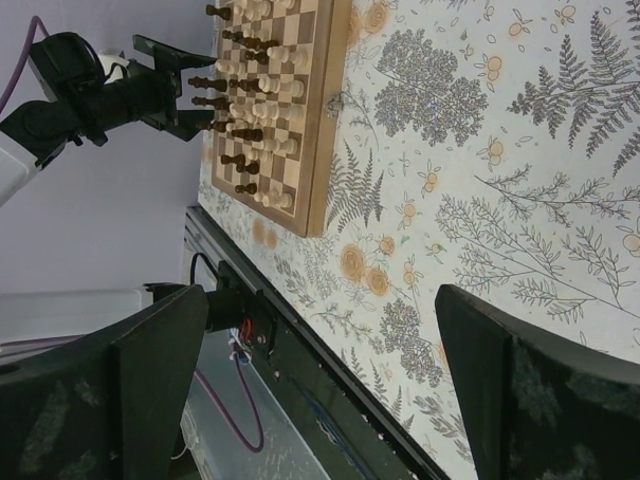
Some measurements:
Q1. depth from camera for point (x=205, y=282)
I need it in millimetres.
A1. Around 808 millimetres

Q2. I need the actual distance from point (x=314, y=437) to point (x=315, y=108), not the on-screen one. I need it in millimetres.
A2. Around 397 millimetres

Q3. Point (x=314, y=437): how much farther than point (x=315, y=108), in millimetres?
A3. Around 90 millimetres

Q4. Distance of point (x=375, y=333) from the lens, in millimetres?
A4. Around 419 millimetres

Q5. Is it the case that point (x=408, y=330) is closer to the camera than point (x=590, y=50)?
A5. No

